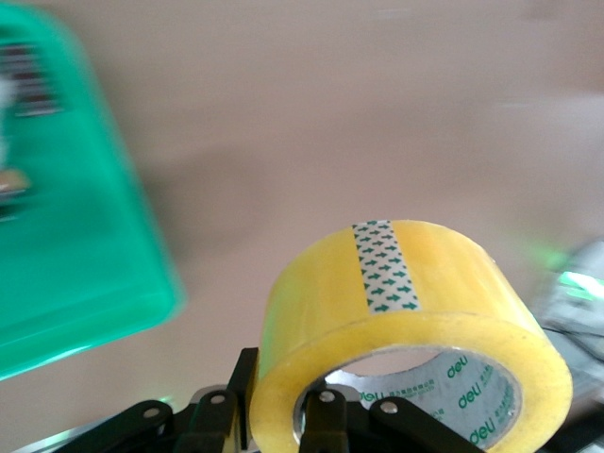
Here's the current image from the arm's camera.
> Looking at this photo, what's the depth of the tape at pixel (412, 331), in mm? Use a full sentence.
The tape at pixel (412, 331) lies at roughly 101 millimetres from the camera.
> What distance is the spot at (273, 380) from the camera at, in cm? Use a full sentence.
The distance from the camera to the spot at (273, 380) is 11.1 centimetres.
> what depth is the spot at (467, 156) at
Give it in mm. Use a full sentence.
The depth of the spot at (467, 156) is 547 millimetres.
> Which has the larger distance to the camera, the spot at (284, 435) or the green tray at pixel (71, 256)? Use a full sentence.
Of the spot at (284, 435) and the green tray at pixel (71, 256), the one with the larger depth is the green tray at pixel (71, 256).
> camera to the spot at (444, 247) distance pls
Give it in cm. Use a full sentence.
The z-distance from the camera to the spot at (444, 247) is 12.2 centimetres.
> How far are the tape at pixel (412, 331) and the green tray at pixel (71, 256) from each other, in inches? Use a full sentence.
The green tray at pixel (71, 256) lies at a distance from the tape at pixel (412, 331) of about 15.7 inches.
